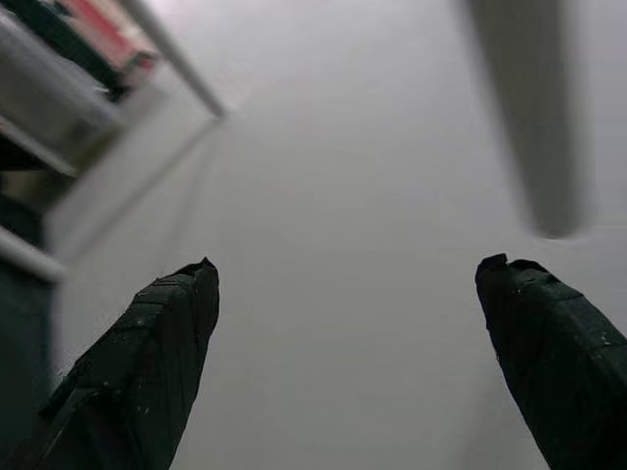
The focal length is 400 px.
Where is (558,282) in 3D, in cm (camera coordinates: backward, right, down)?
(-8.2, 5.2, 1.1)

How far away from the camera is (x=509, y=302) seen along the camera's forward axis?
3.45 inches

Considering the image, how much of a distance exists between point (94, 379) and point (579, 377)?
3.12 inches

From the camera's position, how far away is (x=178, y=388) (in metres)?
0.08

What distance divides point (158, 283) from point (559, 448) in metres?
0.09

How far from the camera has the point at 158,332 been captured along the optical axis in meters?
0.07

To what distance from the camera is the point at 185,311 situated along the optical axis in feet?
0.28

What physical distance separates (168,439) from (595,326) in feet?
0.27

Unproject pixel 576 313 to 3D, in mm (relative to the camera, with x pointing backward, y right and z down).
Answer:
(-72, 49, 16)

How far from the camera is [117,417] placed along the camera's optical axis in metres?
0.06

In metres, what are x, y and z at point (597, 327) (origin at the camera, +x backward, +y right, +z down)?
(-0.069, 0.050, 0.017)

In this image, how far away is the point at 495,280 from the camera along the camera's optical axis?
9.5cm

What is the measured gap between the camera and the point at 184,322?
0.08 m

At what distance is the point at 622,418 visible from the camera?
0.06 meters

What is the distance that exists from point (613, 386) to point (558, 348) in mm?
12

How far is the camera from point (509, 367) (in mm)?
89

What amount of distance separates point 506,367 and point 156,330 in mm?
77
